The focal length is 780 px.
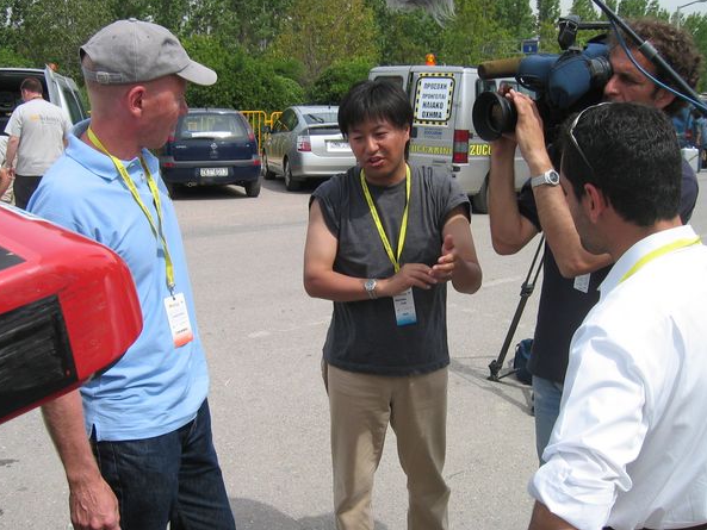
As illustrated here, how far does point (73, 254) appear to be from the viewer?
1.09 meters

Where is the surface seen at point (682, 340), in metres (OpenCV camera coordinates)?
(0.59, 0.13, 1.40)

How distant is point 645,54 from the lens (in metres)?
2.03

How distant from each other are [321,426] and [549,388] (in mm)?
2040

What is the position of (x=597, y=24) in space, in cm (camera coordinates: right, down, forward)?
(73, -72, 236)

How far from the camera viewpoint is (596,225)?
1611 millimetres

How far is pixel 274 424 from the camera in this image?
170 inches

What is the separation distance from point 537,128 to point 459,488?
2.04 m

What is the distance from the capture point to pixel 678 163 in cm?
154

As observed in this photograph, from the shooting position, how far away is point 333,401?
287 centimetres

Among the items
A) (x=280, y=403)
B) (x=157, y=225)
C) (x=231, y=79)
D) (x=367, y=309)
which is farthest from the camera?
(x=231, y=79)

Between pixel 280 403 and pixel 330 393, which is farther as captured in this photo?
pixel 280 403

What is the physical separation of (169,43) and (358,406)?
1397mm

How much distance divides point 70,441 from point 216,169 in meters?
11.5

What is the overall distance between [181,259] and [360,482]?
3.69ft

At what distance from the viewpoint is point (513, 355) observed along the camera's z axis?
5639 millimetres

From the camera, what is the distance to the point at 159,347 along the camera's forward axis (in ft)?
6.81

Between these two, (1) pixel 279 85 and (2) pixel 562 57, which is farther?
(1) pixel 279 85

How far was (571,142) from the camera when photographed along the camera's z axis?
162 centimetres

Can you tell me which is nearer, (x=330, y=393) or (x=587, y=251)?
(x=587, y=251)

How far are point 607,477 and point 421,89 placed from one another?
10849 millimetres

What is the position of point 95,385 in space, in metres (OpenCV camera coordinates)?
(-0.66, 0.31, 1.99)

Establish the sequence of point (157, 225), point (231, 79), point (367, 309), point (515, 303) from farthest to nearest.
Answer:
point (231, 79)
point (515, 303)
point (367, 309)
point (157, 225)
